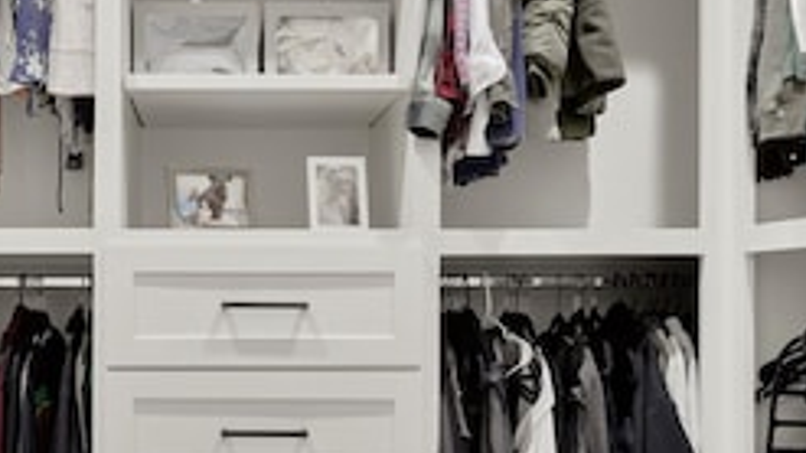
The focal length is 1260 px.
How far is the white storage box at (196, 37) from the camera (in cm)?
259.6
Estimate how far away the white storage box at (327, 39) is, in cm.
258.2
